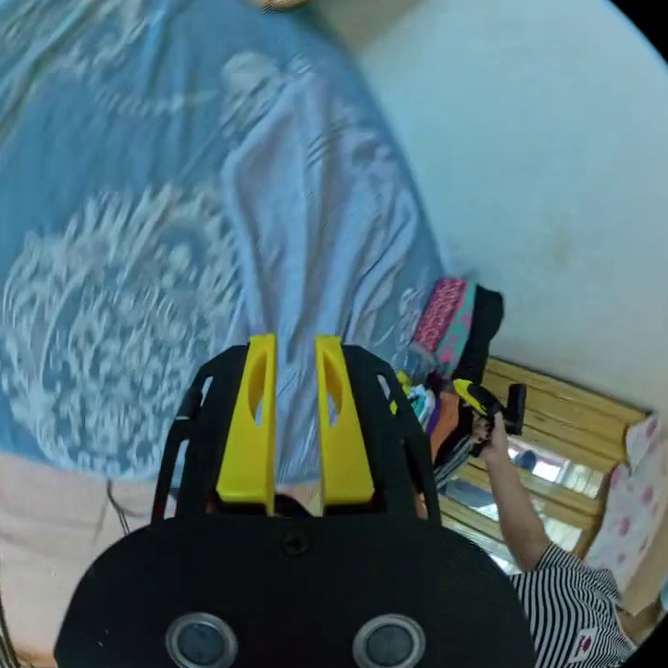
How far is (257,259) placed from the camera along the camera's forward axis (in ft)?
1.441

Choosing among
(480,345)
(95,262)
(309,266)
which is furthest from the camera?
(480,345)

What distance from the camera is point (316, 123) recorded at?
0.420m

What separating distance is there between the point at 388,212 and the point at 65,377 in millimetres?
827

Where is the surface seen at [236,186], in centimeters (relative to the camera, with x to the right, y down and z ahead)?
(-15.5, -24.9, 37.3)

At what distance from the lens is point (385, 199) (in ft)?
2.259

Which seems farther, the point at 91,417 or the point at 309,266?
the point at 309,266

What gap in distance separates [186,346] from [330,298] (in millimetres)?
350

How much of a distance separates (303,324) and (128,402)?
38.2 cm

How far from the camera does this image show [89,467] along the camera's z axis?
258 millimetres

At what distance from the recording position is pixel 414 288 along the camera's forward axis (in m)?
1.032

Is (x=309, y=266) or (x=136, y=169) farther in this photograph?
(x=309, y=266)

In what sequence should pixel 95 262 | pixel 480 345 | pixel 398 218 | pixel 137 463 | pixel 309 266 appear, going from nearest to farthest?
pixel 95 262
pixel 137 463
pixel 309 266
pixel 398 218
pixel 480 345

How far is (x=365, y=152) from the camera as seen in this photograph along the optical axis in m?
0.588

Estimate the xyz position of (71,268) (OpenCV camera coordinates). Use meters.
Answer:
(-0.327, -0.090, 0.213)

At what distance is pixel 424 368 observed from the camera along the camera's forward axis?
4.233ft

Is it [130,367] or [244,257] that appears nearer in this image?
[130,367]

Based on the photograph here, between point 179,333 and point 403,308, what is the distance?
0.823m

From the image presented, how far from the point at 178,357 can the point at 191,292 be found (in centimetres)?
10.8

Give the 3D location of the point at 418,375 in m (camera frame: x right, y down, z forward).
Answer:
(0.438, 0.205, 1.296)

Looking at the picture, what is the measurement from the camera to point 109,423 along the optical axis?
0.938 ft

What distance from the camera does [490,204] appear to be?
81.3cm

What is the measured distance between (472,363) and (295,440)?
81.9 cm
